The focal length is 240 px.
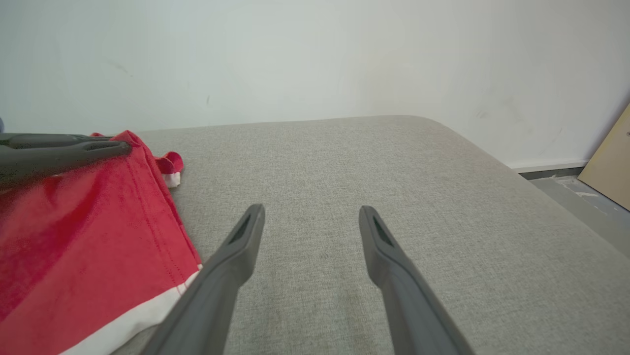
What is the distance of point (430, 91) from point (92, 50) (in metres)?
0.73

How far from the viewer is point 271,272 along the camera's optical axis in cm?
16.9

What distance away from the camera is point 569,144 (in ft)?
2.59

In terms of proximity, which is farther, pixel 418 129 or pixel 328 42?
pixel 328 42

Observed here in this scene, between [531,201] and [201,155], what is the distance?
1.204ft

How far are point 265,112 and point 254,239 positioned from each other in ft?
1.71

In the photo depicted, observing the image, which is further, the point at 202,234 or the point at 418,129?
the point at 418,129

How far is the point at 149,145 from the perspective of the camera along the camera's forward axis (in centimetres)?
32.1

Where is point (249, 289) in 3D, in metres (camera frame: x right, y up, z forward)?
(-0.041, -0.075, 0.160)

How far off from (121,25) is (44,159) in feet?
1.40

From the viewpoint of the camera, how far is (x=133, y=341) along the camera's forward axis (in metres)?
0.14

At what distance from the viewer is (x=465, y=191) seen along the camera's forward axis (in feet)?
0.81

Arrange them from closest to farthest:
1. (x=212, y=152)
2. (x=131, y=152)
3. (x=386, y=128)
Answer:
1. (x=131, y=152)
2. (x=212, y=152)
3. (x=386, y=128)

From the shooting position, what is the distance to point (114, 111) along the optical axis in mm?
518

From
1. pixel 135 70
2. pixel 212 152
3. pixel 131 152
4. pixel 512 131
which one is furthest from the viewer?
pixel 512 131

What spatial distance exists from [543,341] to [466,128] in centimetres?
67.2

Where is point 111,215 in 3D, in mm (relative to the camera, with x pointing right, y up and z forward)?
(-147, -29, 175)

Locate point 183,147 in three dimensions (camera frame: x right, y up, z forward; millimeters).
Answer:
(-166, 36, 312)

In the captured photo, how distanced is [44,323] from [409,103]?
68.3 cm

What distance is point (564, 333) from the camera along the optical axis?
0.458ft

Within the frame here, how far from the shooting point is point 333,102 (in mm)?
582

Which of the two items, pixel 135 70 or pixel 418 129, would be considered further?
pixel 135 70

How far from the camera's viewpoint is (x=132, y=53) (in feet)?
1.53
